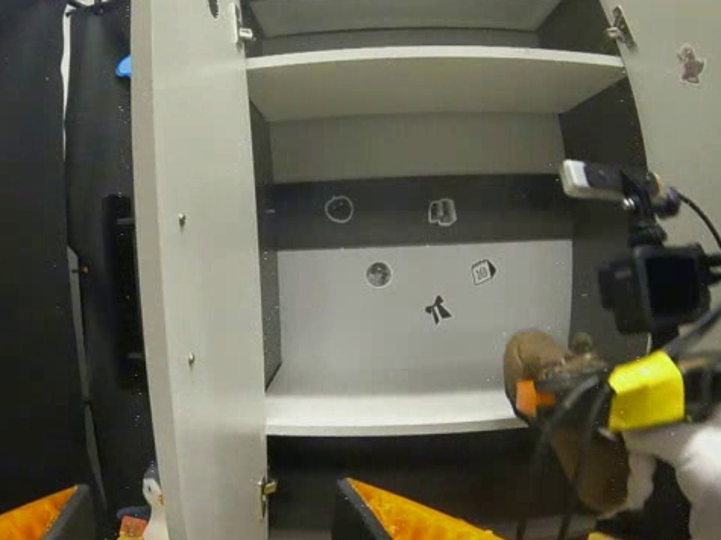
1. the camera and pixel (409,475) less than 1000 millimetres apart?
Yes.
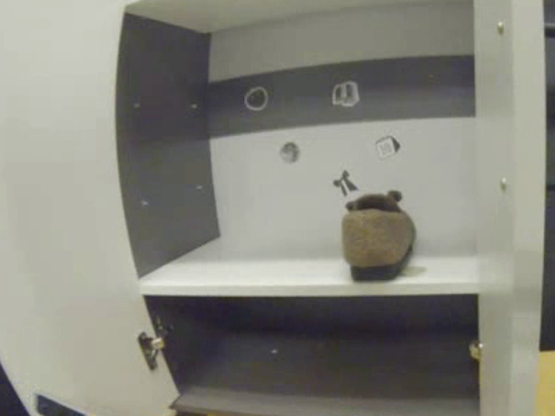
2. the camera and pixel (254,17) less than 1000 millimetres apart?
Yes.
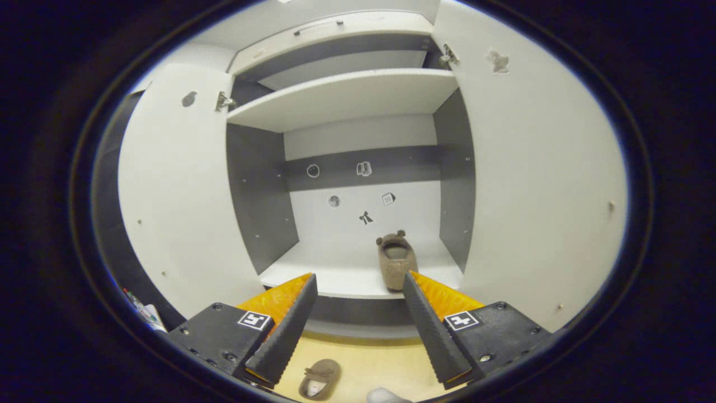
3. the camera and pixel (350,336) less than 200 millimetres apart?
No.
